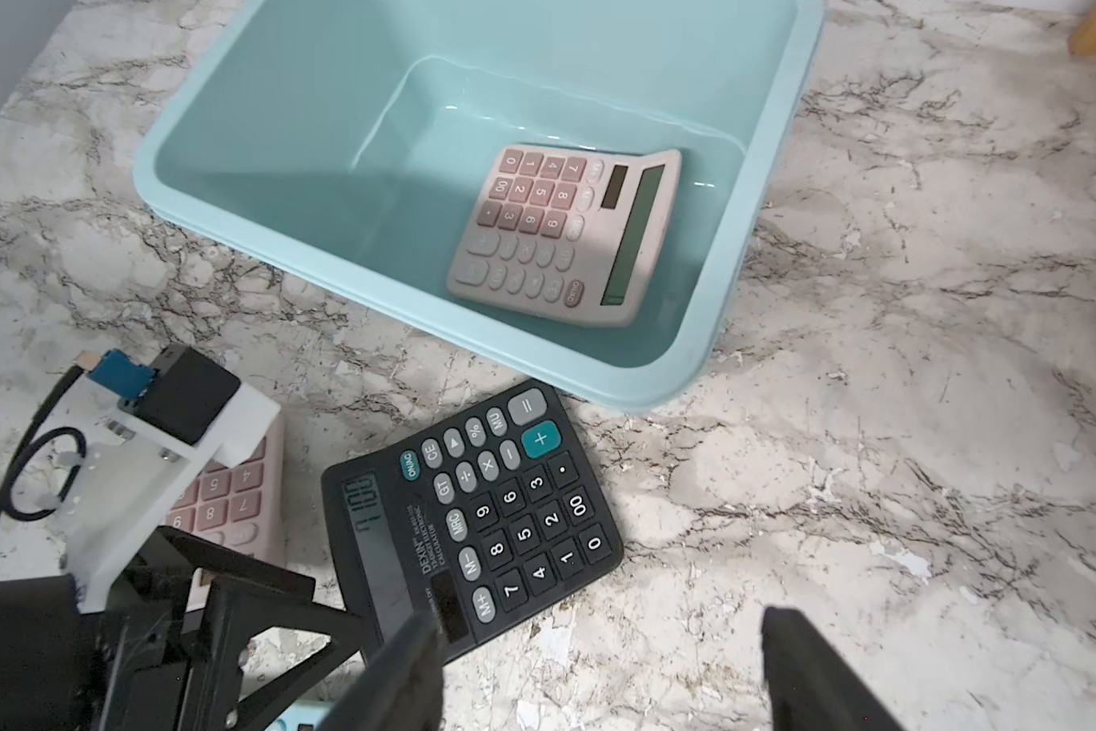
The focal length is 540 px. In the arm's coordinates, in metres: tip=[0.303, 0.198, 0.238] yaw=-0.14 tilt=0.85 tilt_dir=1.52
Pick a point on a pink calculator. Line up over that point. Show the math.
Pink calculator: at (566, 230)
Where the gripper would land: (631, 598)
Error right in the picture ~ -0.036 m
Error up in the picture ~ 0.208 m
Picture right, in the arm's axes = (cos(yaw), sin(yaw)) = (cos(-0.14), sin(-0.14)) = (0.990, -0.140)
Picture up, in the arm's axes = (-sin(yaw), cos(yaw)) = (0.140, 0.990)
Move = error right * picture right + error up * picture up = -0.036 * (0.990, -0.140) + 0.208 * (0.140, 0.990) = (-0.007, 0.211) m
Target = tip + move = (0.303, 0.198) + (-0.007, 0.211) = (0.296, 0.409) m
Length of the move = sqrt((-0.007)**2 + 0.211**2) = 0.211 m
Lined up before the move (within 0.02 m)? 0.211 >= 0.02, so no
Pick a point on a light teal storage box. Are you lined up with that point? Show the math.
Light teal storage box: at (316, 72)
Where the gripper would land: (631, 598)
Error right in the picture ~ -0.180 m
Error up in the picture ~ 0.273 m
Picture right, in the arm's axes = (cos(yaw), sin(yaw)) = (cos(-0.14), sin(-0.14)) = (0.990, -0.140)
Picture up, in the arm's axes = (-sin(yaw), cos(yaw)) = (0.140, 0.990)
Move = error right * picture right + error up * picture up = -0.180 * (0.990, -0.140) + 0.273 * (0.140, 0.990) = (-0.140, 0.295) m
Target = tip + move = (0.303, 0.198) + (-0.140, 0.295) = (0.163, 0.493) m
Length of the move = sqrt((-0.140)**2 + 0.295**2) = 0.327 m
Lined up (within 0.02 m)? 0.327 >= 0.02, so no
